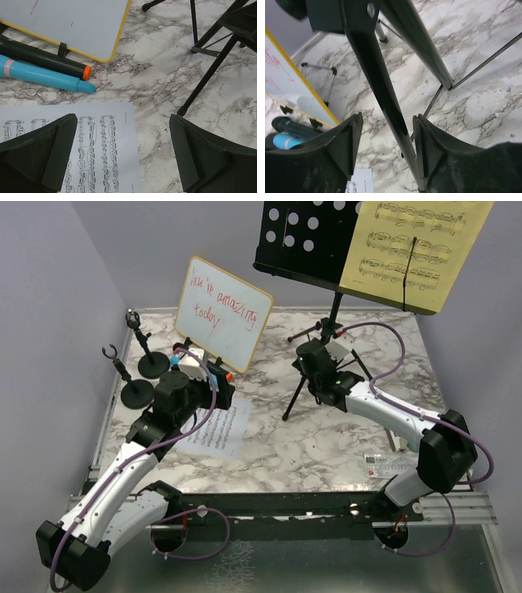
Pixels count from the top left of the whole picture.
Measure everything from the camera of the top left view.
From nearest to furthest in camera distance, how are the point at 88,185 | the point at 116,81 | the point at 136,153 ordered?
the point at 88,185
the point at 136,153
the point at 116,81

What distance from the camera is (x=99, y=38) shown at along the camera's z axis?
35.1 centimetres

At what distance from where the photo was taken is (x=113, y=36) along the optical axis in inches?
13.56

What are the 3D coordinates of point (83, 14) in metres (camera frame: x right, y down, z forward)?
(-0.092, -0.165, 0.332)

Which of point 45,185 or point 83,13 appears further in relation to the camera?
point 83,13

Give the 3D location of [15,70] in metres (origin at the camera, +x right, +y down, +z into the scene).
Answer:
(-0.223, -0.051, 0.322)

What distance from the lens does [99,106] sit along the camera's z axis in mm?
368

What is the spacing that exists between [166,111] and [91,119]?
0.177 m

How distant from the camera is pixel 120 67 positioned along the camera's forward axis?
1.353ft

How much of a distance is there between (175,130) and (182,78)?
335mm

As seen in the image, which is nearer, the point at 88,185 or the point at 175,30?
the point at 88,185

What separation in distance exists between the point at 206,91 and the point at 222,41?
19.9 centimetres

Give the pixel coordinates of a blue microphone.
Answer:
(41, 75)

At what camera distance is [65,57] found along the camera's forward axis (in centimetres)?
38.9

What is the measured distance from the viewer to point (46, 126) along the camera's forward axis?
10.9 centimetres

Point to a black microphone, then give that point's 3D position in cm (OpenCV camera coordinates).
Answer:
[41, 58], at (-18.3, -8.0, 34.4)

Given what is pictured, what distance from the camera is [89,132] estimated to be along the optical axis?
34.5cm

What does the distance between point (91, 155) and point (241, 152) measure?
311mm

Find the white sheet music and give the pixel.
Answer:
(99,146)

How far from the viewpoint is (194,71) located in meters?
0.455
